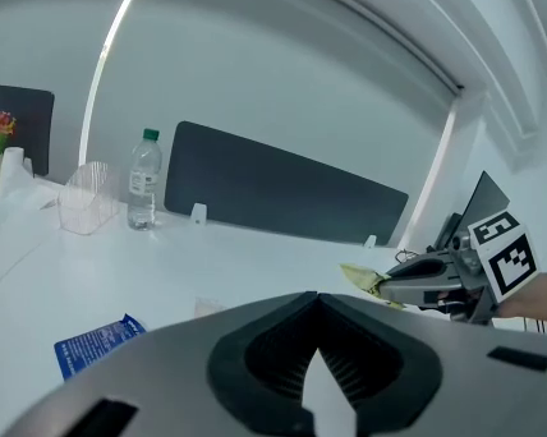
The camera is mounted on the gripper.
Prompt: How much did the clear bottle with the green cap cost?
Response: The photo can't show what the bottle cost, so I can't tell.

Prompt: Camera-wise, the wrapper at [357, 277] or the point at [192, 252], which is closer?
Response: wrapper at [357, 277]

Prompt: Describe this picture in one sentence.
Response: A camera behind a dark gripper looks across a white table holding a clear bottle with a green cap, a clear plastic container, a blue packet and a dark divider panel, while another gripper with black-and-white square markers holds something yellowish on the right.

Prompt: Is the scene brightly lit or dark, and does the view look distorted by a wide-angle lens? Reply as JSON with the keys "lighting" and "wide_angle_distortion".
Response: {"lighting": "bright", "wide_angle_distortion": true}

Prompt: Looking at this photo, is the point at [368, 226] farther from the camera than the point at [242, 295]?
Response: Yes

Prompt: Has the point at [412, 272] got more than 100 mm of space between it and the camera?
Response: Yes

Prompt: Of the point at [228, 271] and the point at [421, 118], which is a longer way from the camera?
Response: point at [421, 118]

